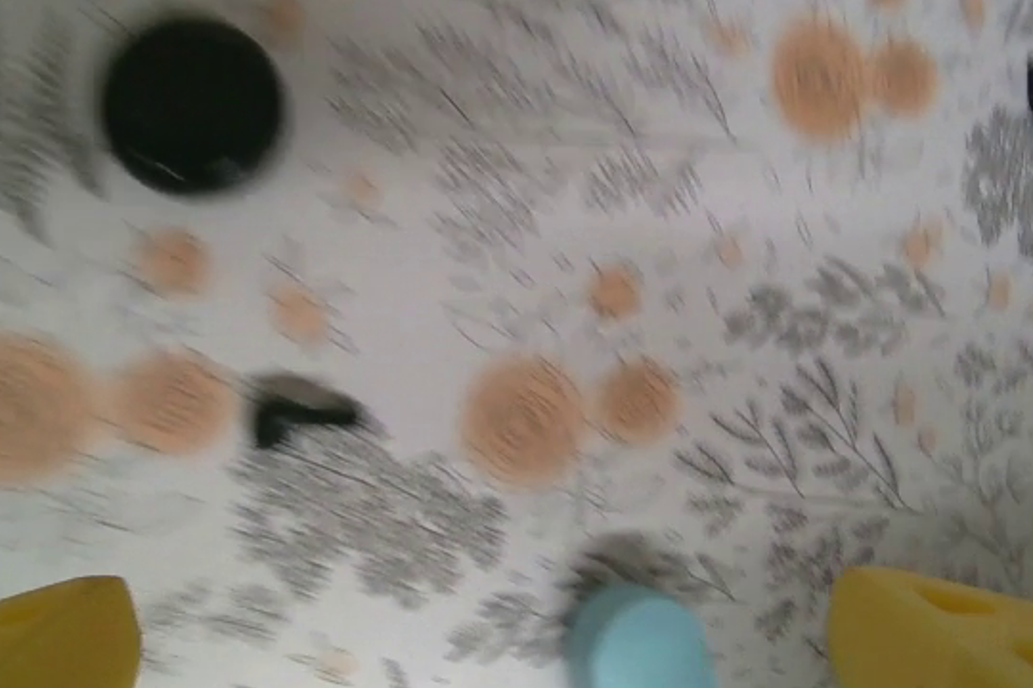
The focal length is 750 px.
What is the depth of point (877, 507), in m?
0.29
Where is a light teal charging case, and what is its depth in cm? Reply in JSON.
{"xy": [637, 648], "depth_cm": 22.6}
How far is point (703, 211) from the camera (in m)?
0.26
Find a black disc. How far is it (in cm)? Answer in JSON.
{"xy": [190, 104], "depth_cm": 19.2}
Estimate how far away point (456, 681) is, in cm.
23.4
